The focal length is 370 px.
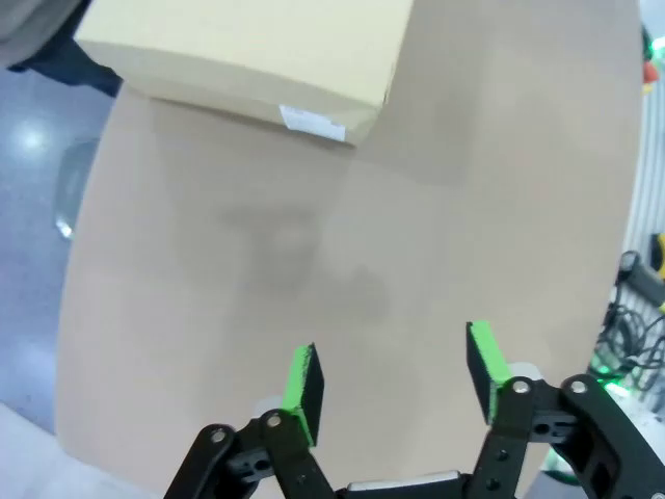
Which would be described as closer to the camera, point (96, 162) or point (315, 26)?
point (315, 26)

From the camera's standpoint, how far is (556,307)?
0.361 m

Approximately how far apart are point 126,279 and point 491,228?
1.177 feet

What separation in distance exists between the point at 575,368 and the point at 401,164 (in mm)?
308

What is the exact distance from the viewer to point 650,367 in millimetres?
455

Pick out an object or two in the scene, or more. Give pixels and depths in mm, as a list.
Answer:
- small white label (312, 122): 273 mm

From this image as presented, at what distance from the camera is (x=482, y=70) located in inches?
13.13

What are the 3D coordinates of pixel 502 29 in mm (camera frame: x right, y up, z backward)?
(181, 265, -332)

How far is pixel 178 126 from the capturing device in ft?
1.021

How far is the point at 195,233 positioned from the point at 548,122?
380 millimetres

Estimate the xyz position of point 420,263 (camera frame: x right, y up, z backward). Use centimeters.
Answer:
(7.5, 0.4, -34.4)

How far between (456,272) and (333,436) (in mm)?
204

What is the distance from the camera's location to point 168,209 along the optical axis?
0.318m

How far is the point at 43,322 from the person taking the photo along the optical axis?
1159mm

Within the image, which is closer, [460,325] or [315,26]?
[315,26]

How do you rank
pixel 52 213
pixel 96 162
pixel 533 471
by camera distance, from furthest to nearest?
pixel 52 213 > pixel 533 471 > pixel 96 162

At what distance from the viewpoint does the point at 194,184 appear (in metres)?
0.318

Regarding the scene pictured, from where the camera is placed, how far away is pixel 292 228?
0.331 metres
